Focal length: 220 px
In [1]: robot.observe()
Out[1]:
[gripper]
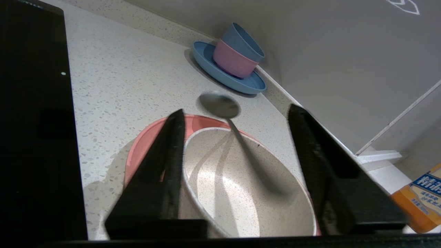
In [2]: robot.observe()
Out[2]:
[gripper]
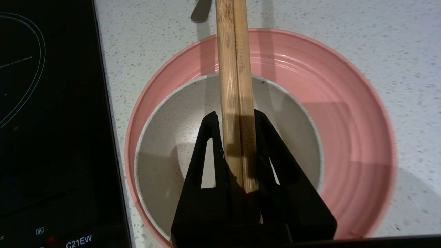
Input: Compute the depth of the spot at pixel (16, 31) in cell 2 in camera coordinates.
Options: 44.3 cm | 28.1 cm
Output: 28.1 cm
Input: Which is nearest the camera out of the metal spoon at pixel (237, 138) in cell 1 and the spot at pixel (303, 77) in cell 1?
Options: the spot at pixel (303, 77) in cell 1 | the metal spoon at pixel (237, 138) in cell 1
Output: the metal spoon at pixel (237, 138) in cell 1
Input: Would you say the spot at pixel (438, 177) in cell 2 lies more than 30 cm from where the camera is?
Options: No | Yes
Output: No
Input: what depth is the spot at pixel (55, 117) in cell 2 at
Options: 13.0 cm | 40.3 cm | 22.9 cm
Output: 22.9 cm
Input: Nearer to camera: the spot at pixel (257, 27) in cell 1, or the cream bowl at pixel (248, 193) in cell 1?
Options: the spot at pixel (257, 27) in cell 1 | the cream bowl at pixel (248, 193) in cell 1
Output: the cream bowl at pixel (248, 193) in cell 1
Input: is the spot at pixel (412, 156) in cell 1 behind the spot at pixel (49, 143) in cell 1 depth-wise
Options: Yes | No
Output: Yes
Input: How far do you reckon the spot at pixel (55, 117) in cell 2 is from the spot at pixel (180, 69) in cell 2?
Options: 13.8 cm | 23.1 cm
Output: 13.8 cm
